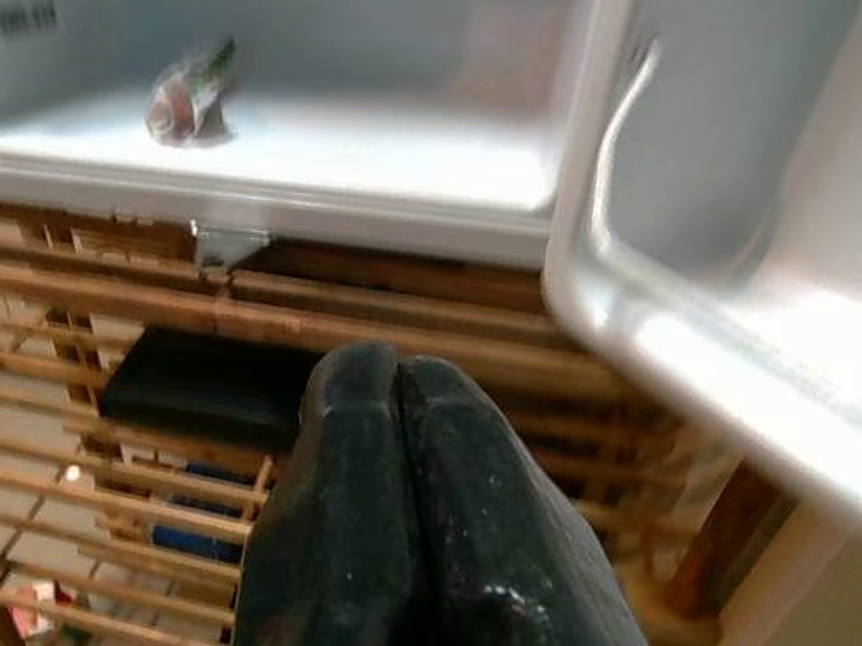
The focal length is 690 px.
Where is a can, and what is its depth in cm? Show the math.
Position in the image: (188, 89)
Opposite edges: (153, 88), (225, 94)
Span in pixels = sqrt((225 - 153)^2 + (94 - 88)^2) = 72 px
Real span ≈ 4.8 cm
Distance = focal length * real span / span in pixels = 690 * 4.8 / 72 = 46.0 cm
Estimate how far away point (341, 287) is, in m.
0.35
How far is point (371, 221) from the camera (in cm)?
32.4
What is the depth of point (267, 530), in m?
0.06
